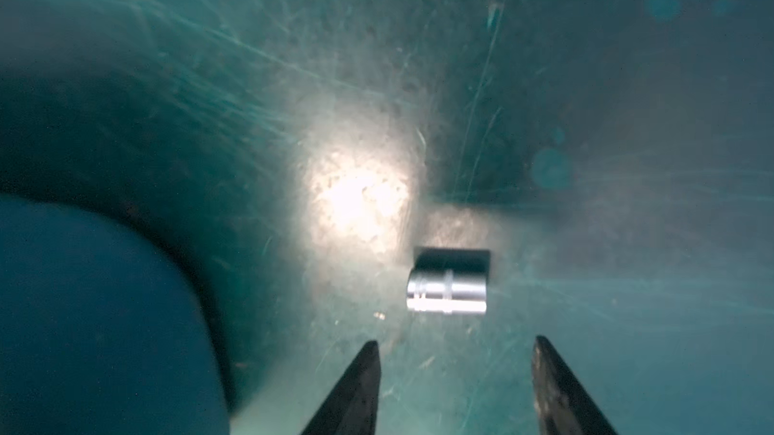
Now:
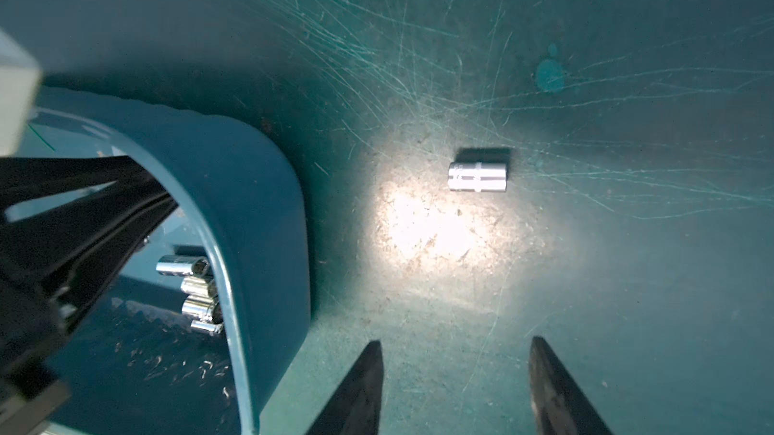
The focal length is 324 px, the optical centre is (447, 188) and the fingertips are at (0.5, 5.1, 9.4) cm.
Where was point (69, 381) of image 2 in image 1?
out of view
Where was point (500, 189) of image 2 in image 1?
[478, 310]
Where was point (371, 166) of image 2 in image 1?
[298, 264]
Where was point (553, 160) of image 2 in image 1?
[546, 266]
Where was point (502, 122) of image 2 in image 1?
[481, 220]
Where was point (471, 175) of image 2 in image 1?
[438, 292]
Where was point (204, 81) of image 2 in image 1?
[17, 148]
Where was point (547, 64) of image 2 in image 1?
[549, 153]
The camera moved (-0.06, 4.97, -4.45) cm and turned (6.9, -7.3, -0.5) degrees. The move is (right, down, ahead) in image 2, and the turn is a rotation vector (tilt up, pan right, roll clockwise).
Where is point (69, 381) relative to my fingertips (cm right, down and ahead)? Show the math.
Same point in image 1: out of view, so can't triangulate
Depth ≈ 18.0 cm
Right of the camera ≈ -21.1 cm
Down from the camera ≈ 10.1 cm
Offset = (right, down, depth) - fingertips = (-21.1, 10.1, 18.0) - (0.5, 5.1, 9.4) = (-21.6, 5.0, 8.6) cm
Would closing now pinch that exact spot? no
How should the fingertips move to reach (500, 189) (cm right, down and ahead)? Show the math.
Same point in image 1: (478, 310)
Lens distortion: small
With the camera's turn undone = (478, 310) rotated by (-6.9, 7.3, 0.5) degrees = (522, 361)
Shift in y = 361 - 189 = 172 px
Pixels from centre = 361 - 188 = 173 px
Depth = (focal length * move down - pixels from centre * move ahead) / shift = (324 * 4.97 - 173 * (-4.45)) / 172 = (1610.28 - (-769.85)) / 172 = 2380.13 / 172 = 13.8 cm
Right of the camera = (x - centre x) * depth / focal length = (500 - 447) * 13.8 / 324 = 2.3 cm
Down from the camera = (y - centre y) * depth / focal length = (189 - 188) * 13.8 / 324 = 0.0 cm
Offset = (right, down, depth) - fingertips = (2.3, 0.0, 13.8) - (0.5, 5.1, 9.4) = (1.8, -5.1, 4.4) cm
Would closing now pinch that exact spot? no
